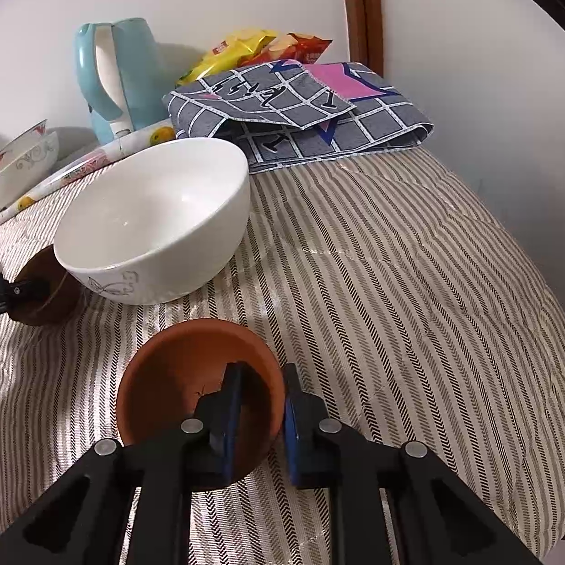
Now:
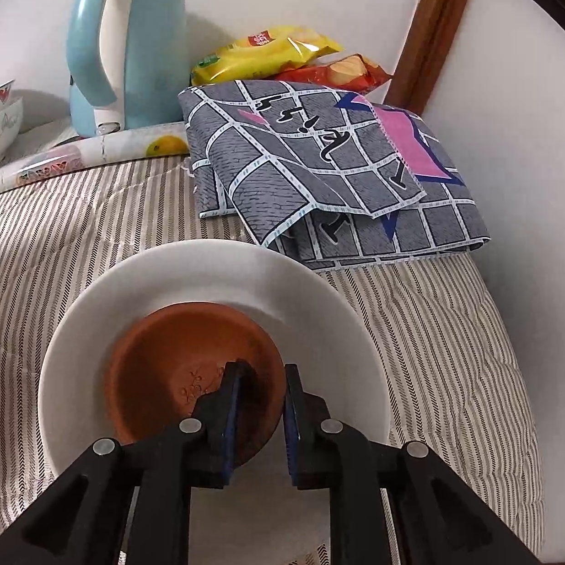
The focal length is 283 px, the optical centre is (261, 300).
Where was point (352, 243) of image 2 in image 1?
[291, 150]
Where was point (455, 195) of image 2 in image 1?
[389, 102]
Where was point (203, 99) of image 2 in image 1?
[174, 95]
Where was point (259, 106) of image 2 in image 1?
[214, 89]
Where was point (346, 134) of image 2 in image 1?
[282, 88]
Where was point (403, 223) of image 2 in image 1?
[341, 132]
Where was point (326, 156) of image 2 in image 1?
[266, 104]
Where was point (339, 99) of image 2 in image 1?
[272, 66]
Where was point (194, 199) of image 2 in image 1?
hidden
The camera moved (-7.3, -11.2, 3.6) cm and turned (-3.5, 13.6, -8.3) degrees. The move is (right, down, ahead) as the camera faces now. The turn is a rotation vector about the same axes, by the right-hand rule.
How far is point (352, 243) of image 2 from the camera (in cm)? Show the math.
Match in image 1: (291, 150)
Lens distortion: too large to triangulate
Depth ≈ 19.7 cm
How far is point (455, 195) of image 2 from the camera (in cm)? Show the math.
Match in image 1: (389, 102)
Lens distortion: too large to triangulate
Depth ≈ 21.3 cm
